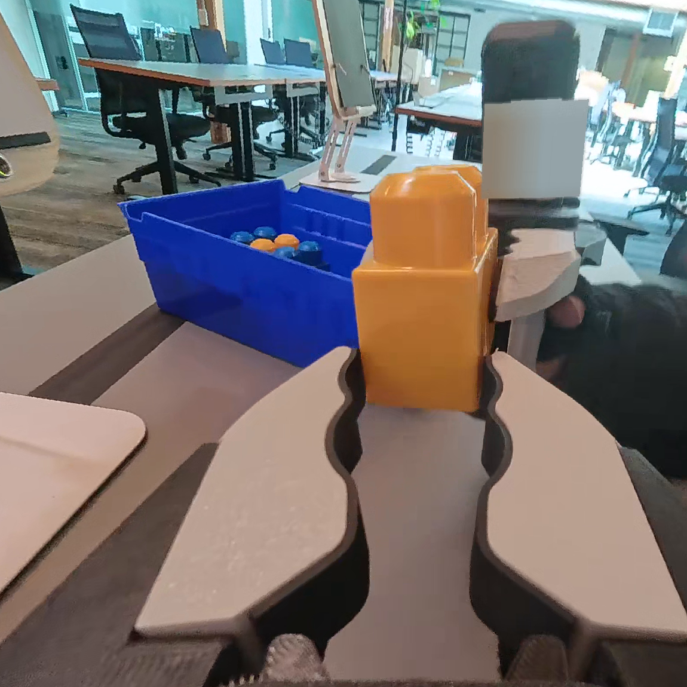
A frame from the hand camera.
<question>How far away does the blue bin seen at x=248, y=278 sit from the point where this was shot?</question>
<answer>~42.1 cm</answer>
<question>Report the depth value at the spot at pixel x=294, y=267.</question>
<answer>~38.2 cm</answer>
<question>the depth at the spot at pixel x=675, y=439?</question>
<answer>~32.3 cm</answer>
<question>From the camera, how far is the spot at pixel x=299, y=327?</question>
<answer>~41.4 cm</answer>
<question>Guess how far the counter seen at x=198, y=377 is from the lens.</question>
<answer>~42.6 cm</answer>
